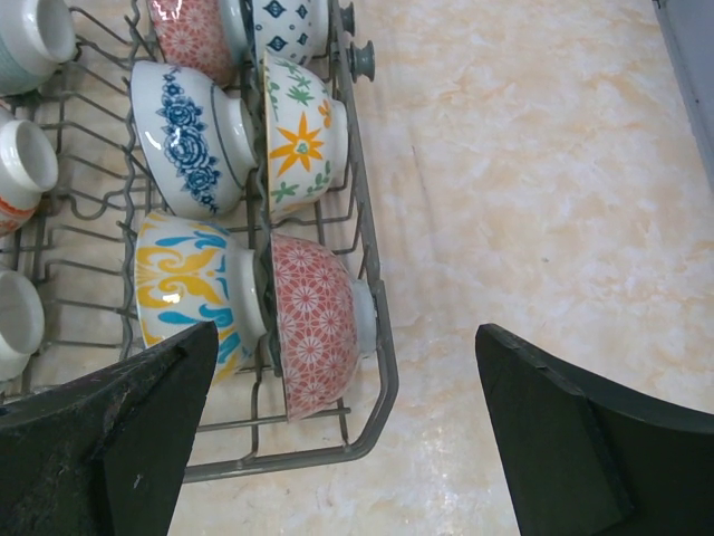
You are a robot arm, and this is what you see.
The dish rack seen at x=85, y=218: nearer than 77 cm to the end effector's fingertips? yes
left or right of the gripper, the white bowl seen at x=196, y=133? left
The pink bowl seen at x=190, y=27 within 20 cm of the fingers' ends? no
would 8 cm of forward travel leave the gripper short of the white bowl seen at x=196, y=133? yes
